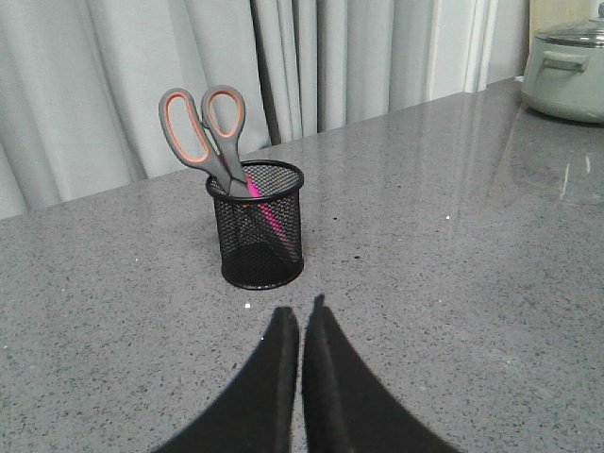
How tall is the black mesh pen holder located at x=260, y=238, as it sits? 9.7 centimeters.
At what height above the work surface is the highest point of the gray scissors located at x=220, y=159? 14.5 centimeters.
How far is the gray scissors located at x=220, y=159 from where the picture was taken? 40.8 centimeters.
